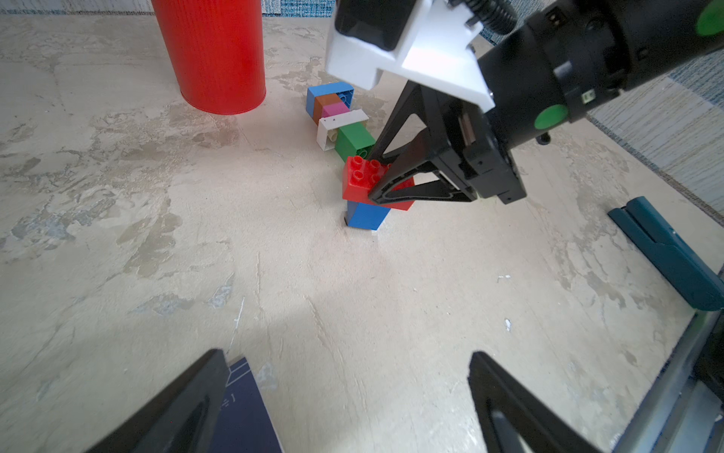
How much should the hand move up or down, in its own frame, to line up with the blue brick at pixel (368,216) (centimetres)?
Move the gripper 2.1 cm down.
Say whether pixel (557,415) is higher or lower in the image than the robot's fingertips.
In the image, pixel (557,415) appears lower than the robot's fingertips.
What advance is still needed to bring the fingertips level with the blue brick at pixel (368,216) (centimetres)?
About 16.1 cm.
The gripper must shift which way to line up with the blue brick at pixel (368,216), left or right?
My answer: right.
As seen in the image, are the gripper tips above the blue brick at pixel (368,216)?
No.
